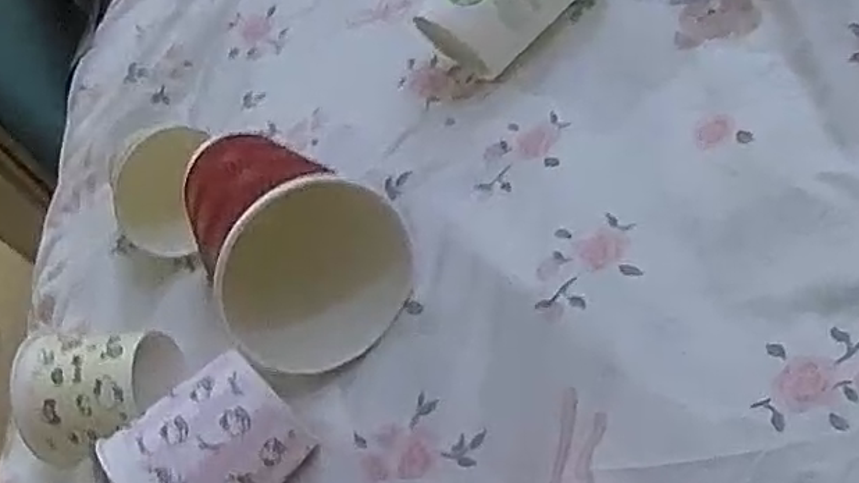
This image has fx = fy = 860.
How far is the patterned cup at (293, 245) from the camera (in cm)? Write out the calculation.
Physical span ≈ 7.9 cm
Edges: (211, 273), (395, 212)
Span in the image = √((395 − 211)² + (273 − 212)²) = 194 px
Depth = focal length × physical span / span in the image = 860 × 7.9 / 194 = 35.0 cm
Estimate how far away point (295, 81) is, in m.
0.50
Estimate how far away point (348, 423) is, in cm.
34.4
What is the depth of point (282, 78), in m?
0.51
